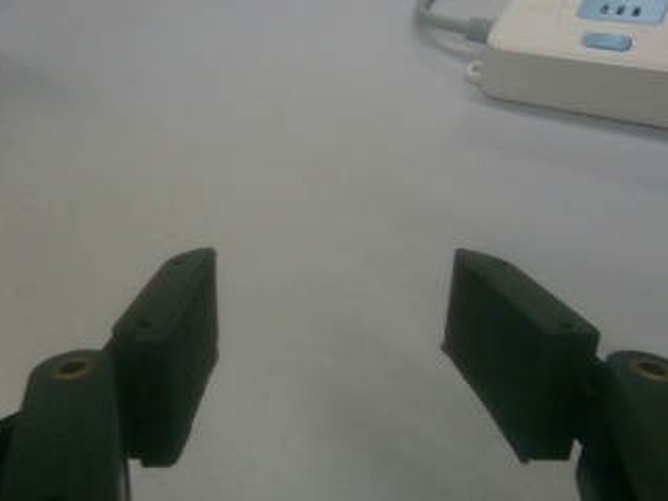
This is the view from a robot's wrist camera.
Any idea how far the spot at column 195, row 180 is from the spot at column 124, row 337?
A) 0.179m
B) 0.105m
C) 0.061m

A) 0.179m

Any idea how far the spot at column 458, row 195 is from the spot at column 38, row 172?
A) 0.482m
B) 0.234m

B) 0.234m

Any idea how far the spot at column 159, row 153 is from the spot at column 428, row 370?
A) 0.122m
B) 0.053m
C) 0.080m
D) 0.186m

D) 0.186m

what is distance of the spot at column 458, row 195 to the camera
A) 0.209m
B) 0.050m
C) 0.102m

A) 0.209m

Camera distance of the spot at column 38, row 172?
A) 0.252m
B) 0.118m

A) 0.252m

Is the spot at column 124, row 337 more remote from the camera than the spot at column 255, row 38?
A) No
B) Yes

A) No

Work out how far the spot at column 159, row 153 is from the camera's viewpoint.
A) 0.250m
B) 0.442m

A) 0.250m

